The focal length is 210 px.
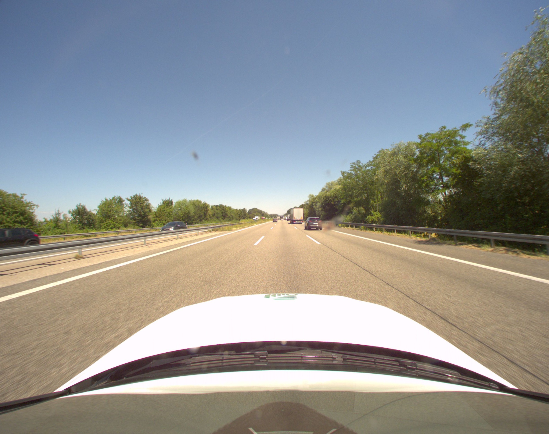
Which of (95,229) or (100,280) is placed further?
(95,229)

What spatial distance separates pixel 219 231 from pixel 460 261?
22.0 metres

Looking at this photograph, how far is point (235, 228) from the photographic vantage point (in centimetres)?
3017

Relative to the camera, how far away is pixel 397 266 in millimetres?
6201

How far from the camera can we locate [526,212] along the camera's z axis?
11.3m

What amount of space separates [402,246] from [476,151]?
8.23 m

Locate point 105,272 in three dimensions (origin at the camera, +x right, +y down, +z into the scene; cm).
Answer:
(-509, 165, 606)

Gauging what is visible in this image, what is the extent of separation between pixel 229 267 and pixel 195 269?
1.02 metres

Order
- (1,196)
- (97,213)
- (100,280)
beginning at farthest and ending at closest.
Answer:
1. (97,213)
2. (1,196)
3. (100,280)

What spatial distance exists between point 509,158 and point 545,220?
3542 mm

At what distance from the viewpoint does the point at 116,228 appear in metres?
37.4

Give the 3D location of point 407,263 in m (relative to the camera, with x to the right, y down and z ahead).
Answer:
(4.07, 1.49, 6.48)

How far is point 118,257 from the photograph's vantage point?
340 inches

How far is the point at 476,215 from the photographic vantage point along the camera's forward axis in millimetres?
13840

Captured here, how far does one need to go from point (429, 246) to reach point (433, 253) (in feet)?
7.15

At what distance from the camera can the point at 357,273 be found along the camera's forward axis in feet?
18.1

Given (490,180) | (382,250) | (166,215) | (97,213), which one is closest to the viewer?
(382,250)

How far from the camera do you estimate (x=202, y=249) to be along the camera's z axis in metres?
10.6

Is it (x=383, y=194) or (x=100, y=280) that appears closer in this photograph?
(x=100, y=280)

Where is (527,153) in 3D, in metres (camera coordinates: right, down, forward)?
(15.08, -3.74, 12.46)

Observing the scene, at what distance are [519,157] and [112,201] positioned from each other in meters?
59.4

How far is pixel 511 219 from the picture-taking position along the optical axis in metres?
11.7

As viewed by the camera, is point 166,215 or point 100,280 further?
point 166,215
